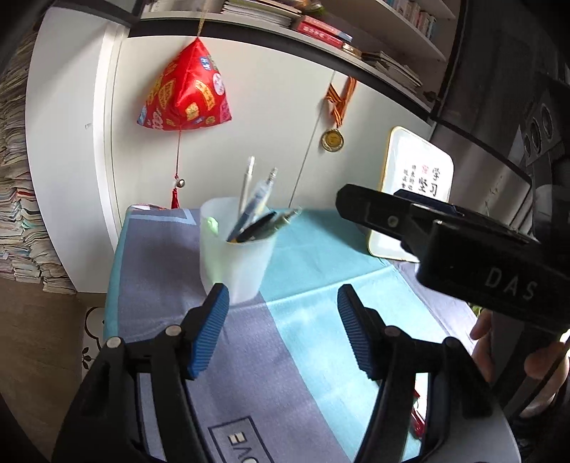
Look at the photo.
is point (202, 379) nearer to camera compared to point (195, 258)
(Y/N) Y
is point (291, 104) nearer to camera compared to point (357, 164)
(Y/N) Y
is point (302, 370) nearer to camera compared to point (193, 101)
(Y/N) Y
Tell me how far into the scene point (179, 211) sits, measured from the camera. 32.0 cm
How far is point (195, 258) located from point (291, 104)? 42.8 cm
